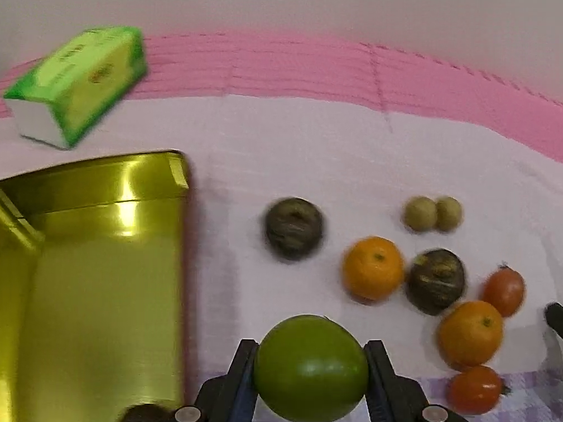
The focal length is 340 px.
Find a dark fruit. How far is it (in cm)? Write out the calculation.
Position in the image: (436, 276)
Edge pixels: (415, 257), (453, 302)
Size in pixels = sqrt((453 - 415)^2 + (302 - 257)^2) = 59 px
True size ≈ 3.7 cm
Depth = focal length * true size / size in pixels = 340 * 3.7 / 59 = 21.3 cm
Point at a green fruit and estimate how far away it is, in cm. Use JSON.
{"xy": [309, 372], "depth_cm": 9.7}
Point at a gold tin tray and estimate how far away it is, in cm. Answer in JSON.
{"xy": [64, 326], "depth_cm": 17.8}
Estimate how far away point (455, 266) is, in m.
0.206
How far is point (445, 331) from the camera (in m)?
0.194
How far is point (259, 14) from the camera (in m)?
0.340
